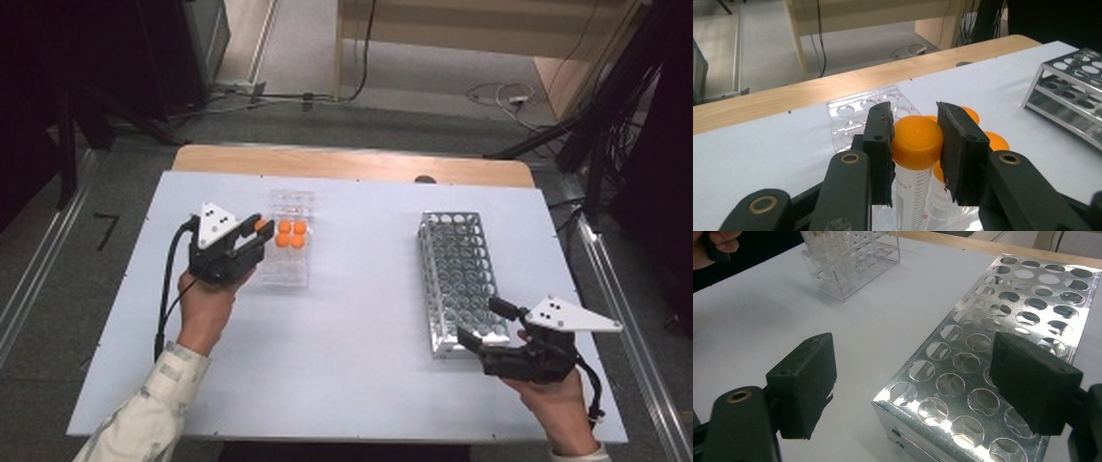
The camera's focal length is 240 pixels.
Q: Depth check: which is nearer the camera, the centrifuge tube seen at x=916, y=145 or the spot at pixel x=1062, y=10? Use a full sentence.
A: Weighing the centrifuge tube seen at x=916, y=145 against the spot at pixel x=1062, y=10 for camera distance, the nearer is the centrifuge tube seen at x=916, y=145.
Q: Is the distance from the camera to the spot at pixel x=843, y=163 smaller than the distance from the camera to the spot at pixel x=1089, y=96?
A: Yes.
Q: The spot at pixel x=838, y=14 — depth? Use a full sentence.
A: The depth of the spot at pixel x=838, y=14 is 139.3 centimetres.
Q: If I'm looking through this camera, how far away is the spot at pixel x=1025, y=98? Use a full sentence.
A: The spot at pixel x=1025, y=98 sits 34.7 centimetres from the camera.
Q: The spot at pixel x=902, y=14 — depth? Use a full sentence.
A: Measured from the camera, the spot at pixel x=902, y=14 is 155.8 centimetres away.
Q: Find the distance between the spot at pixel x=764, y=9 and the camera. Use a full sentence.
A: The depth at the spot at pixel x=764, y=9 is 284.2 centimetres.
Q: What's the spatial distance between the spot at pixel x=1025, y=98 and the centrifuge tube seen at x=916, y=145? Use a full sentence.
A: The Euclidean distance from the spot at pixel x=1025, y=98 to the centrifuge tube seen at x=916, y=145 measures 30.9 centimetres.
